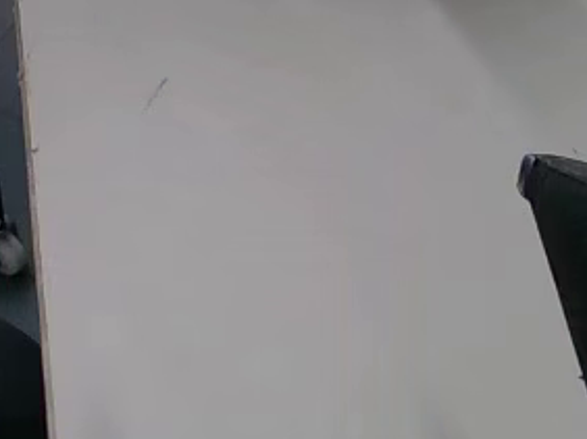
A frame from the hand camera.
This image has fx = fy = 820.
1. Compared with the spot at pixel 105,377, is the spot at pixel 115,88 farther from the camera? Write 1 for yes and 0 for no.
1
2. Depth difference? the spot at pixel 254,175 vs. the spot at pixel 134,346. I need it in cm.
3.3
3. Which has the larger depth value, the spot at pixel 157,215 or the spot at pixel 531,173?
spot at pixel 157,215
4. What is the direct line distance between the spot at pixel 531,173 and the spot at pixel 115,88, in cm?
17.5
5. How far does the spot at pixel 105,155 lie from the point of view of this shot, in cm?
24.2
